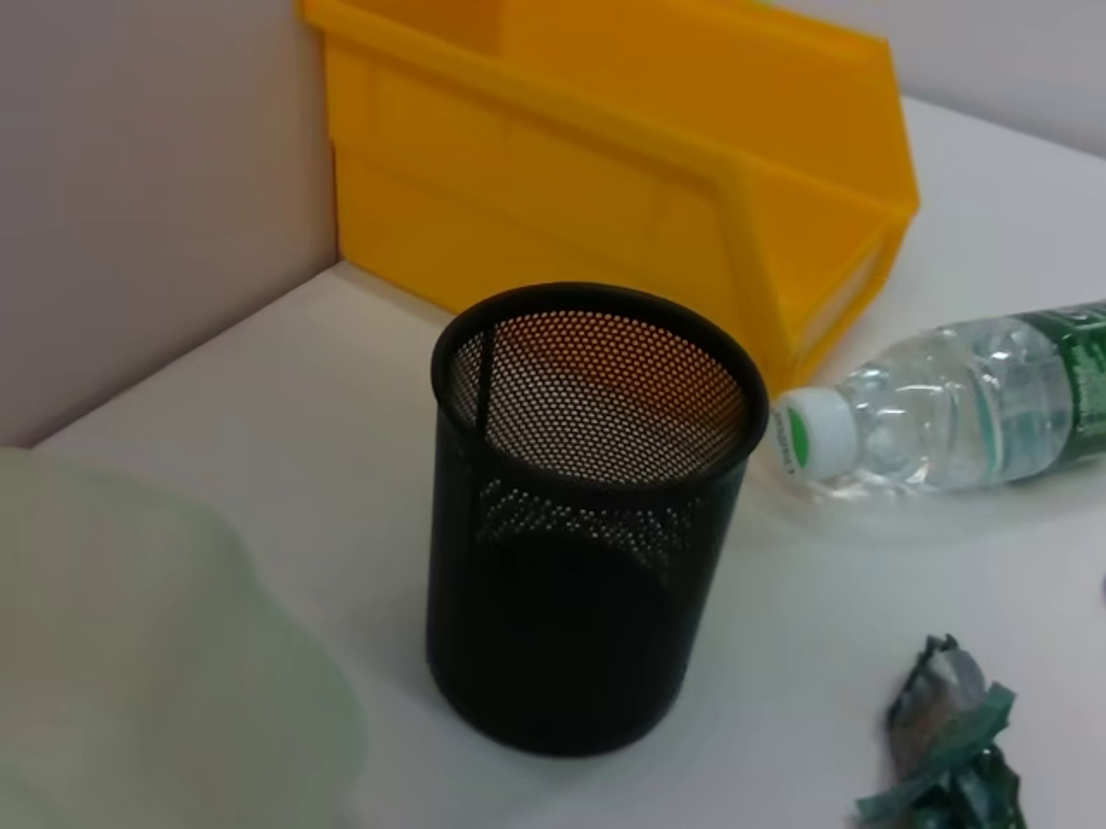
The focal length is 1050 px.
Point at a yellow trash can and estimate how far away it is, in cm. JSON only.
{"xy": [640, 156], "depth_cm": 34.4}
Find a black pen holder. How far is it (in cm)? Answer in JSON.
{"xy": [597, 520], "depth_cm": 23.5}
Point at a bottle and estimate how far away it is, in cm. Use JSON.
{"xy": [942, 406], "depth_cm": 36.6}
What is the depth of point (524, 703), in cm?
28.4
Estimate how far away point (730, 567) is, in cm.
35.5
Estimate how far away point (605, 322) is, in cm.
29.0
